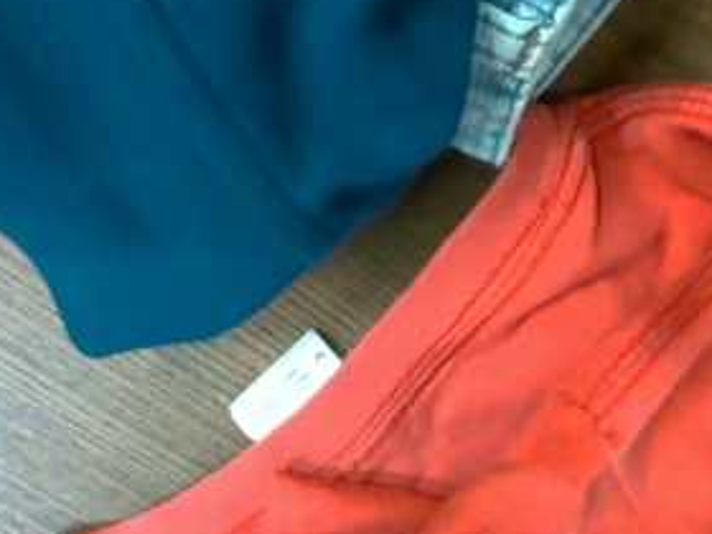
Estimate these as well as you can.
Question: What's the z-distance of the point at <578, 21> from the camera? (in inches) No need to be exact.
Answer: 7in

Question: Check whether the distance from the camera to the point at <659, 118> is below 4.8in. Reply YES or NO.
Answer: NO

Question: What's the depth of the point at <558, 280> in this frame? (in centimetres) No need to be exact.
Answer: 20cm

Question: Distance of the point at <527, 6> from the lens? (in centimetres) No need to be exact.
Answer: 15cm

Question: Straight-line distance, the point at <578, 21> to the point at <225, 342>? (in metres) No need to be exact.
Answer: 0.12m

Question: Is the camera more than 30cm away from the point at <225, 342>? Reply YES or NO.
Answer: NO

